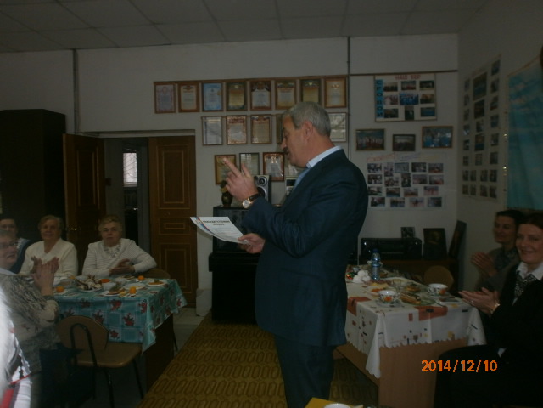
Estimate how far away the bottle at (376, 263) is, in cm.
284.0
